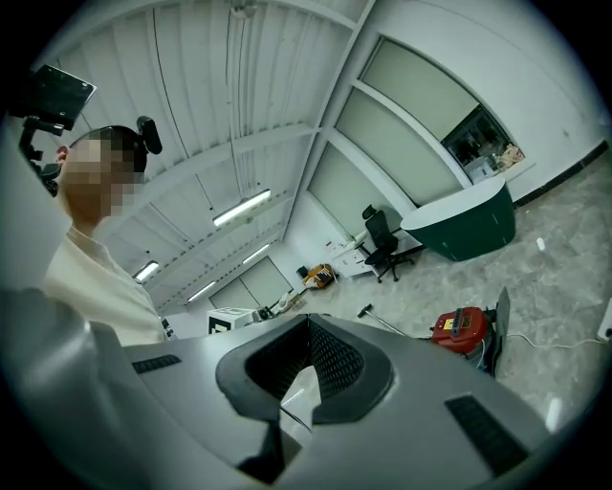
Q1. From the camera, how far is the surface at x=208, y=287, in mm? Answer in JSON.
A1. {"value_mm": 4423}

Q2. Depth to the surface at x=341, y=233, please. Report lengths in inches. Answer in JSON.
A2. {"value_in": 138.7}

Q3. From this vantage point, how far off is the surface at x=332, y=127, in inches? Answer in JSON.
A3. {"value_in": 81.1}

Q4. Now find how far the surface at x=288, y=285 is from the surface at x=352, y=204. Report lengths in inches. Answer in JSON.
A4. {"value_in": 169.0}

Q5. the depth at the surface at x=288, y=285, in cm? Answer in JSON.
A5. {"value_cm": 591.7}

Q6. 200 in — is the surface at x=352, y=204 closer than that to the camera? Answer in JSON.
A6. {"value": true}

